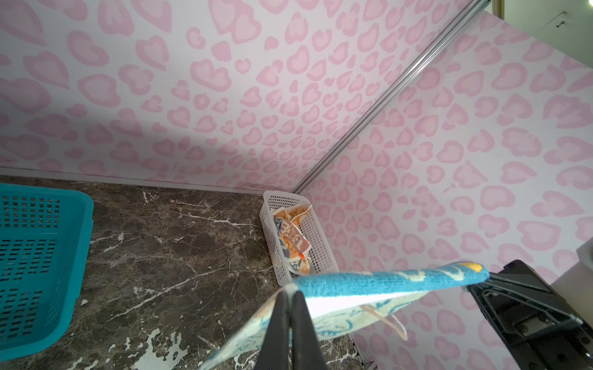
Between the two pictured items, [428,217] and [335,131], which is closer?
[428,217]

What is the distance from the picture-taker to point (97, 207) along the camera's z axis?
527mm

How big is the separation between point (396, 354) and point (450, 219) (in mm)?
485

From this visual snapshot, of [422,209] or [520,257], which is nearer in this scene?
[520,257]

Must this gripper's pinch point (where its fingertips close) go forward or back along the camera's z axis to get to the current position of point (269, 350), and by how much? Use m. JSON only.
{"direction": "back", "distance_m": 0.031}

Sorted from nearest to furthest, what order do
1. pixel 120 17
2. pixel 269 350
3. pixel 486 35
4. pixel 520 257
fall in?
pixel 269 350
pixel 120 17
pixel 520 257
pixel 486 35

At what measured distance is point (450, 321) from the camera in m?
0.641

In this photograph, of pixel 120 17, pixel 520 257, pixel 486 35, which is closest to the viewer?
pixel 120 17

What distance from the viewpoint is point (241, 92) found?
58.0 centimetres

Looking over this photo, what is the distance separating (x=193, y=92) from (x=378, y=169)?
68.9 centimetres

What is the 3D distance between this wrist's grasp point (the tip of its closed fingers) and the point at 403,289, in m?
0.079

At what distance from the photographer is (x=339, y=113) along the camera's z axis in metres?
0.798

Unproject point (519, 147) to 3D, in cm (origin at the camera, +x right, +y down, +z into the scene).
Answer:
(62.8, -9.6, 56.4)

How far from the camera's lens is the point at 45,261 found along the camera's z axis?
1.362 feet

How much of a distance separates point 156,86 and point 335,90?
1.722ft

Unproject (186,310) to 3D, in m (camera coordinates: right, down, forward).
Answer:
(-0.252, 0.290, 0.514)

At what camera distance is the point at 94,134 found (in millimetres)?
503

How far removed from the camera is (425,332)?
0.683 metres

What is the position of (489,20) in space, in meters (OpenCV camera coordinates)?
(0.602, -0.461, 0.623)

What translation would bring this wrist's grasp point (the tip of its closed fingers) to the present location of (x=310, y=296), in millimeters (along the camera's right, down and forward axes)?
(11, -2, 4)

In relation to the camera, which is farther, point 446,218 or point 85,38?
point 446,218

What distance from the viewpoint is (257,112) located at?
650 mm

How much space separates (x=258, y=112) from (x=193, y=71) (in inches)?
8.26

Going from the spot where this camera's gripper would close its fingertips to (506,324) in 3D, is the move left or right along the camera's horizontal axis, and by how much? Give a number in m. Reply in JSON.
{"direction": "right", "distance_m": 0.232}

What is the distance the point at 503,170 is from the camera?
583mm

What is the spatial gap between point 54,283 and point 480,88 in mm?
1149

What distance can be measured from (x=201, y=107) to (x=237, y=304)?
527mm
